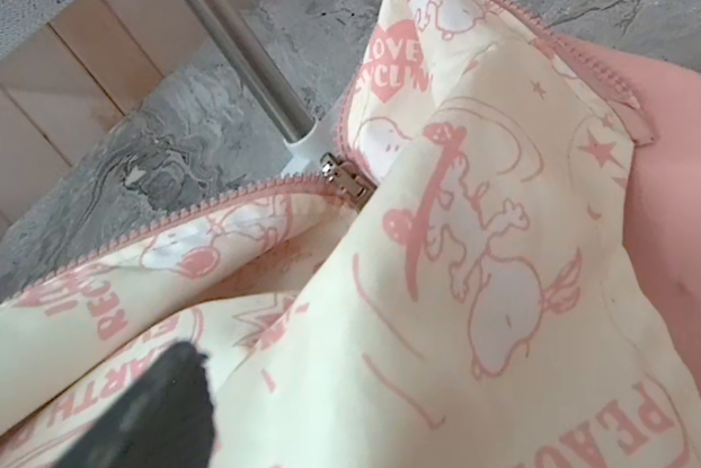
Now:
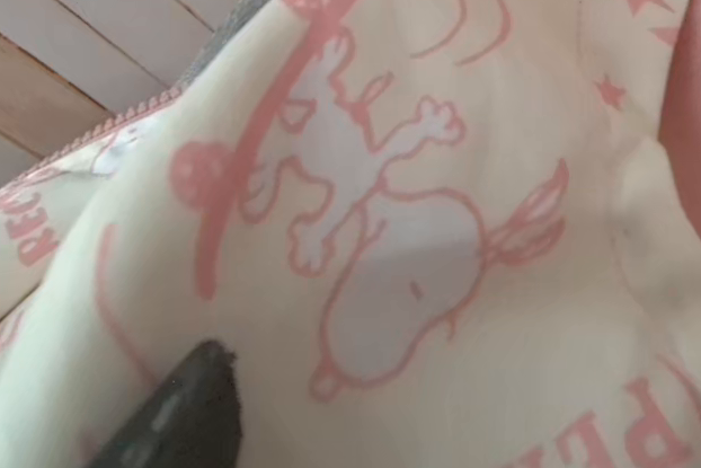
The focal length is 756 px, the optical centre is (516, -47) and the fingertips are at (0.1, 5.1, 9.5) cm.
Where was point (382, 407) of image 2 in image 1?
[499, 391]
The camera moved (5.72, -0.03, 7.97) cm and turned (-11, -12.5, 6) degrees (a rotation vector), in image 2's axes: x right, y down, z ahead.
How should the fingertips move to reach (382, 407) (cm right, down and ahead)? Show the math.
Match in image 1: (499, 391)
Lens distortion: small
Without the rotation = (499, 391) rotated by (11, 12.5, -6) degrees = (697, 213)
Shift in x = 697 - 382 = 315 px
Pixels from centre = 697 - 516 = 181 px
Depth = (focal length * move right - pixels from centre * move ahead) / shift = (756 * 5.72 - 181 * 7.97) / 315 = (4324.32 - 1442.57) / 315 = 2881.75 / 315 = 9.1 cm
Right of the camera ~ -1.6 cm
Down from the camera ~ 5.1 cm
From the fingertips = (right, down, depth) - fingertips = (-1.6, 5.1, 9.1) - (0.1, 5.1, 9.5) = (-1.7, 0.0, -0.4) cm
Is that point where the fingertips would close? yes
